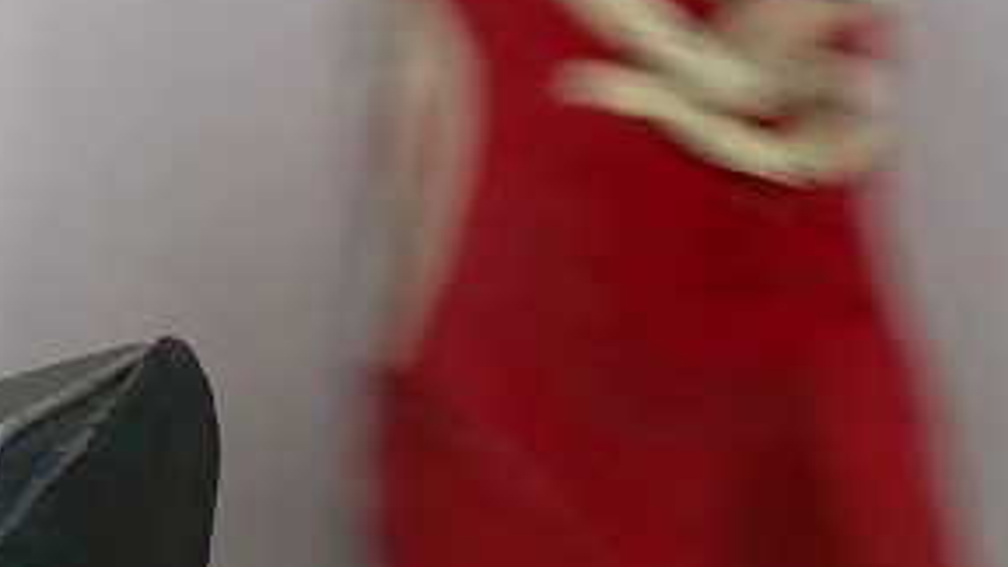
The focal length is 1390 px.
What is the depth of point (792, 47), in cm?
16.3
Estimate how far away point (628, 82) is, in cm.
16.5
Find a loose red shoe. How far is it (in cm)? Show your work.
Pixel: (659, 355)
Endpoints: (364, 297), (872, 244)
Apparent size = sqrt((872 - 364)**2 + (297 - 244)**2) = 511 px
Real size ~ 6.2 cm
Distance = focal length * real size / apparent size = 1390 * 6.2 / 511 = 16.9 cm
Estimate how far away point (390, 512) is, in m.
0.159
